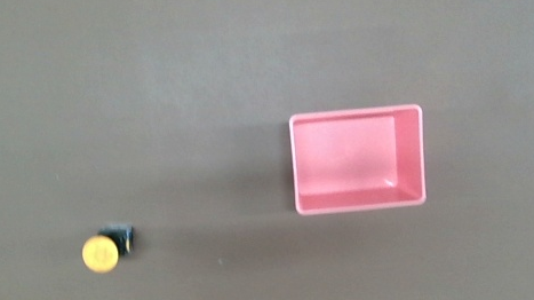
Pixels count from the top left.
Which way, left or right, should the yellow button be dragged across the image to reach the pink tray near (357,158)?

Right

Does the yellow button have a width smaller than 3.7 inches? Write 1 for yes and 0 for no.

1

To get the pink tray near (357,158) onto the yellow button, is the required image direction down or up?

Down

